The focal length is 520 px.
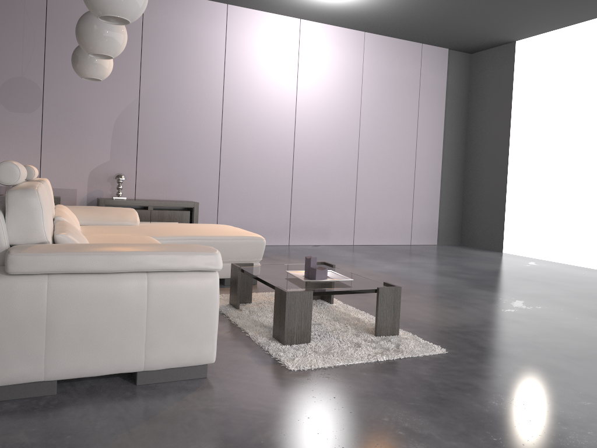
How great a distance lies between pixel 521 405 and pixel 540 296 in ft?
8.28

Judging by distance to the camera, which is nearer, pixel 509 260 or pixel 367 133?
pixel 509 260

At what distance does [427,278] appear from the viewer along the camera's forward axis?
4.86 m

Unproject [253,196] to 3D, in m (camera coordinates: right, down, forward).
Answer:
(-0.58, -0.03, 6.65)

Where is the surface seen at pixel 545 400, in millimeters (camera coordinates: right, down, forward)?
(1001, 816, 2088)

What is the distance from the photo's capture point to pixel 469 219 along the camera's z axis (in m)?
8.01

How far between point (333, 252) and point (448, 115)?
3138 mm

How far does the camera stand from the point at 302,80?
686 cm

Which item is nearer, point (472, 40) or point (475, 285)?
point (475, 285)

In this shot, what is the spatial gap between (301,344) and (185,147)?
162 inches

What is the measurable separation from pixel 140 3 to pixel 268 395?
1851 millimetres

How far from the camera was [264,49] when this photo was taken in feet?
21.7

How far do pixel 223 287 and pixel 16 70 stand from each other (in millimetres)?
3488

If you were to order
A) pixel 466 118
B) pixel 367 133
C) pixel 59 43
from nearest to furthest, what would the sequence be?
pixel 59 43
pixel 367 133
pixel 466 118

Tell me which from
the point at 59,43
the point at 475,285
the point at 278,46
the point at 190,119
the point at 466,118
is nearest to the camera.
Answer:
the point at 475,285

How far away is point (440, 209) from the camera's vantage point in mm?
7969

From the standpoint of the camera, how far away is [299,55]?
6.83 metres

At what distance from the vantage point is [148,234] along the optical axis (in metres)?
3.80

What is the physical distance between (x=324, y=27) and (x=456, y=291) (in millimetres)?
4197

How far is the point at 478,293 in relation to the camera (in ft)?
14.0

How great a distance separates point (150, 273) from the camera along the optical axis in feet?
6.64

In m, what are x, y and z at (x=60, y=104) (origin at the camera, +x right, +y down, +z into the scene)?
(-2.60, -1.03, 5.65)

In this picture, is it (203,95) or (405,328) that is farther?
(203,95)
